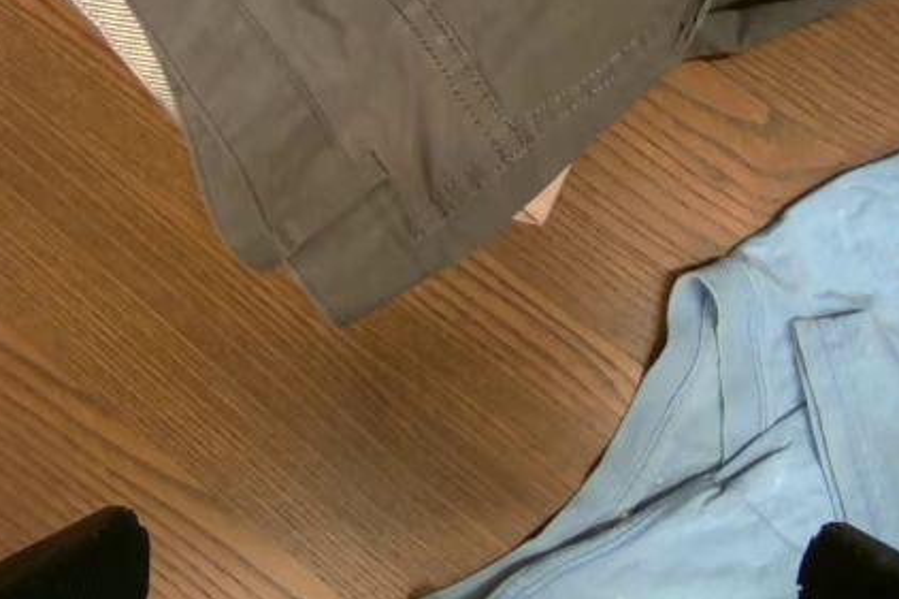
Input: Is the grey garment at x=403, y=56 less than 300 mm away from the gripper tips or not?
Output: Yes.
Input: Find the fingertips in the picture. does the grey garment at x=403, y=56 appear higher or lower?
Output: Higher.
